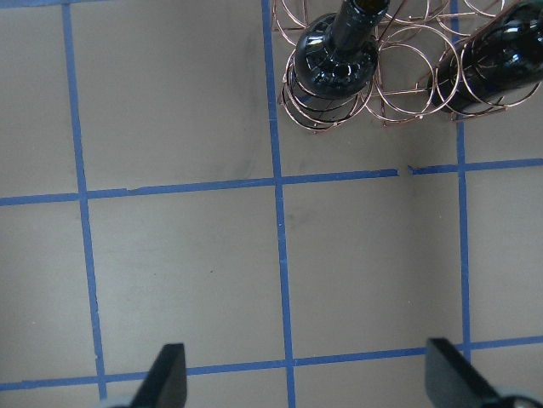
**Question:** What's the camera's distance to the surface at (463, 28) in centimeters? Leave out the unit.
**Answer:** 50

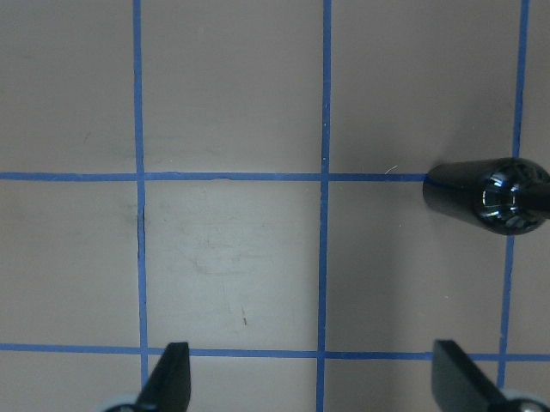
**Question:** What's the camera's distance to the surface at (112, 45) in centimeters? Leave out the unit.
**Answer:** 51

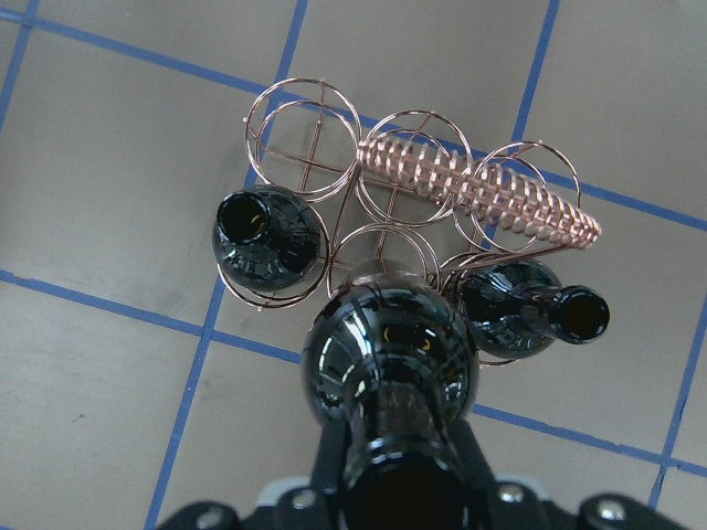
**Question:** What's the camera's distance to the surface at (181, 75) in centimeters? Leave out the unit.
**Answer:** 49

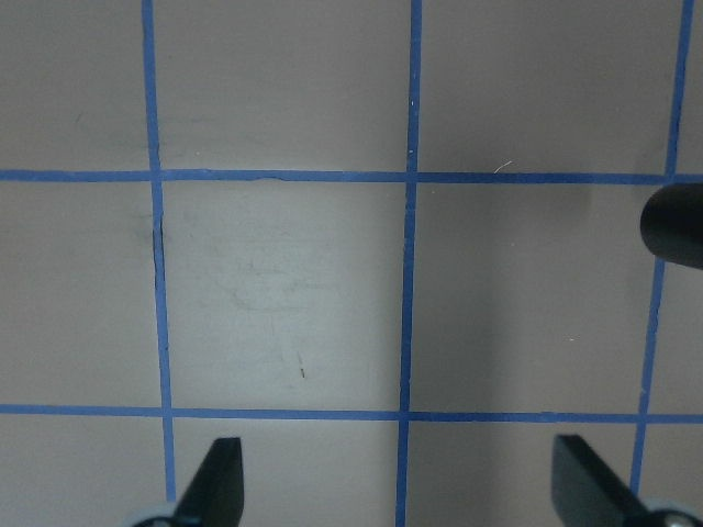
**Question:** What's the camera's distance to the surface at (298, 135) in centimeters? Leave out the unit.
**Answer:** 47

